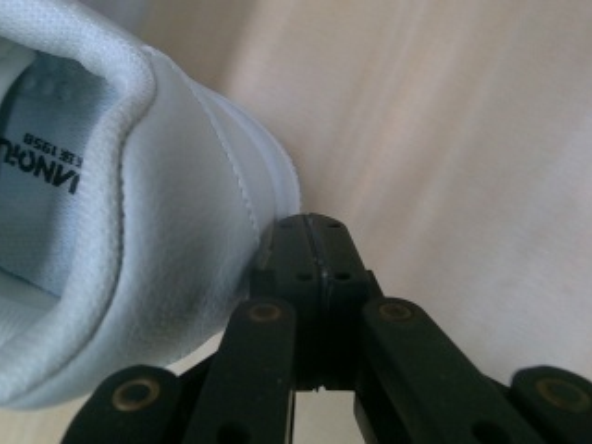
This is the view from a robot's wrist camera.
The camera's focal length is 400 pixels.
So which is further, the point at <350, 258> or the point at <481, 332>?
The farther one is the point at <481, 332>.
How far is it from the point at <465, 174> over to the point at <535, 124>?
approx 1.2in
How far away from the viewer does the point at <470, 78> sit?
Looks like 6.0in.
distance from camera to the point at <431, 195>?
Roughly 6.2in.
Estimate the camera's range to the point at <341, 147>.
It's 6.2in away.
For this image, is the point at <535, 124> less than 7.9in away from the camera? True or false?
true
